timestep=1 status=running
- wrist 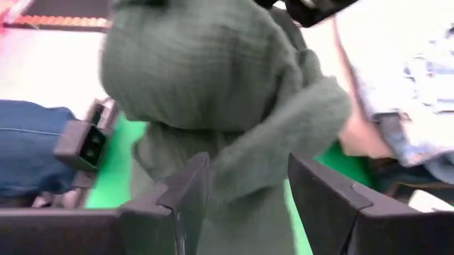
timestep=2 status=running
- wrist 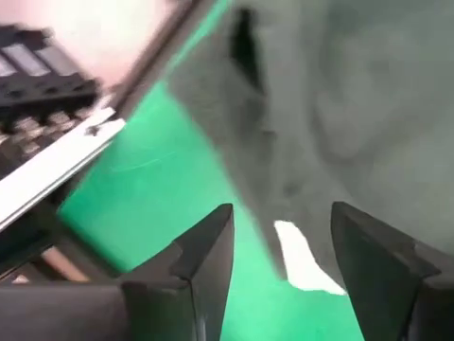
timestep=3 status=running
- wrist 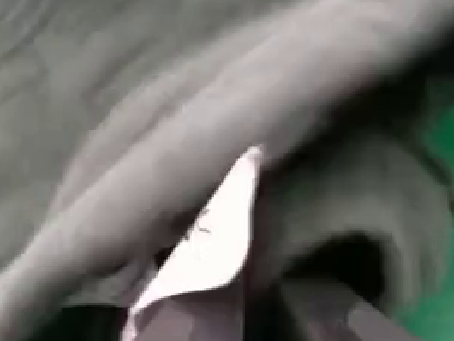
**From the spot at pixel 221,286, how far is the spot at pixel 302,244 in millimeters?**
18 millimeters

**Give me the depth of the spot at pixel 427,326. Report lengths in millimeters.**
175 millimeters

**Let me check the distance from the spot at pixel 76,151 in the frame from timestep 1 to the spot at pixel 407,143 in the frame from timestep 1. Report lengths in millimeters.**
325 millimeters

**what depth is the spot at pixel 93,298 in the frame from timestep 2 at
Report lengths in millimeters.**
35 millimeters

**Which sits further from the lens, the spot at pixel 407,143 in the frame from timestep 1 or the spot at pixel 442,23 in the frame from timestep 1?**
the spot at pixel 442,23 in the frame from timestep 1

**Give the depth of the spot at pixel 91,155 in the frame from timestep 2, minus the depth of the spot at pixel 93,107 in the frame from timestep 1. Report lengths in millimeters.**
-42 millimeters

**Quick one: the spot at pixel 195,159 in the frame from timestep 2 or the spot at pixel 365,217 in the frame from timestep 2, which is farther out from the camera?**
the spot at pixel 195,159 in the frame from timestep 2

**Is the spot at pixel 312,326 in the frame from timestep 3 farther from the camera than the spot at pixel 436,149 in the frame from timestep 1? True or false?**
false

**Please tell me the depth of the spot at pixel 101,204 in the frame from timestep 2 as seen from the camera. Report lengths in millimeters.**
273 millimeters

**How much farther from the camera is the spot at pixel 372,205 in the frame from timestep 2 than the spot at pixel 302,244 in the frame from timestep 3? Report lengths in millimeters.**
106 millimeters

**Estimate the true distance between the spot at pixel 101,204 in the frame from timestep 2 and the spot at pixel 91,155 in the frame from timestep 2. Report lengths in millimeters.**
52 millimeters

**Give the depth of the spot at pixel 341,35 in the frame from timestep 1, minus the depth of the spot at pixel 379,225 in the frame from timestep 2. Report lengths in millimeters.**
215 millimeters

